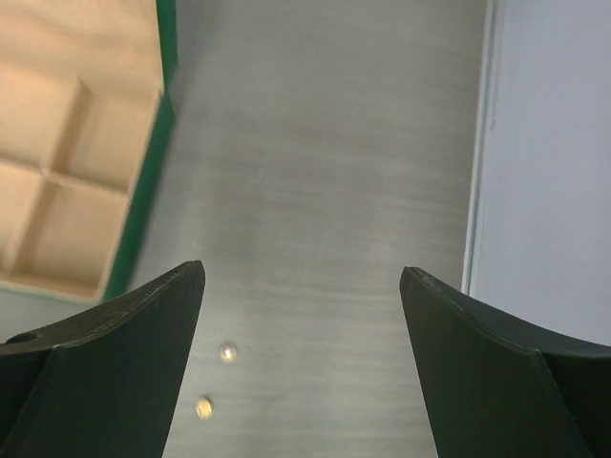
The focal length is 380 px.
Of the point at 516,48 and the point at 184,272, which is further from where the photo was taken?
the point at 516,48

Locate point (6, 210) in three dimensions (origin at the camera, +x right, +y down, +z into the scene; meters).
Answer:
(-0.246, -0.015, 0.302)

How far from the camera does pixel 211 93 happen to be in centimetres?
34.9

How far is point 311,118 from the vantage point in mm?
370

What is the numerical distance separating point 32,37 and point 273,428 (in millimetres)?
374

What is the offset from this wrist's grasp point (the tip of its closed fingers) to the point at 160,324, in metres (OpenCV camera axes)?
(-0.040, 0.010, -0.041)

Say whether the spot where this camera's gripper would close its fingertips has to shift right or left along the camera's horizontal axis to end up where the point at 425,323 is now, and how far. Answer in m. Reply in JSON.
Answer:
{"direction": "right", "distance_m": 0.041}

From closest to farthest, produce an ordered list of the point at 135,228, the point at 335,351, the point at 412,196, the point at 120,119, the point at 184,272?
the point at 184,272, the point at 135,228, the point at 120,119, the point at 335,351, the point at 412,196

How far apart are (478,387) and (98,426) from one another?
0.08 metres

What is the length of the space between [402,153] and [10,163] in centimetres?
34.5

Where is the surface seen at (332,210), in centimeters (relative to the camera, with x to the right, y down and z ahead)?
(2.5, -1.8, 37.2)

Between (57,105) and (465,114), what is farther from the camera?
(465,114)

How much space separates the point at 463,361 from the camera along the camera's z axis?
9.1 cm

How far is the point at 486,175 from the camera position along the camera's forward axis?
0.41m

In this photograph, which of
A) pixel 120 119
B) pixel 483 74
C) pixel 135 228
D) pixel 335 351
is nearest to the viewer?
pixel 135 228

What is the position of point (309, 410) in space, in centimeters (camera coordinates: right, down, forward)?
(0.3, 17.6, 35.9)

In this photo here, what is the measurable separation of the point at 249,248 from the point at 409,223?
0.17 meters

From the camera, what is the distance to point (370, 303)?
1.239 ft

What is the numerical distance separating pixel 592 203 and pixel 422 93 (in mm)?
192

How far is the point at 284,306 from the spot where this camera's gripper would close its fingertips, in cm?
21.6

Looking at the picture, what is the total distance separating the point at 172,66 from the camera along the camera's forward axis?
27.7 cm

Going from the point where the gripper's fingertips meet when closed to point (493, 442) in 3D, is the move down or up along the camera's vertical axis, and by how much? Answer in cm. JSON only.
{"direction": "down", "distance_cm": 2.8}

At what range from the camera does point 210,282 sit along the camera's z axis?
342 millimetres

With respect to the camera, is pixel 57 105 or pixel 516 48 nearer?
pixel 57 105

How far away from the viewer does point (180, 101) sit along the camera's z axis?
0.34m

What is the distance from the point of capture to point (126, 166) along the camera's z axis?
324mm

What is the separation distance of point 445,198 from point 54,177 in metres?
0.36
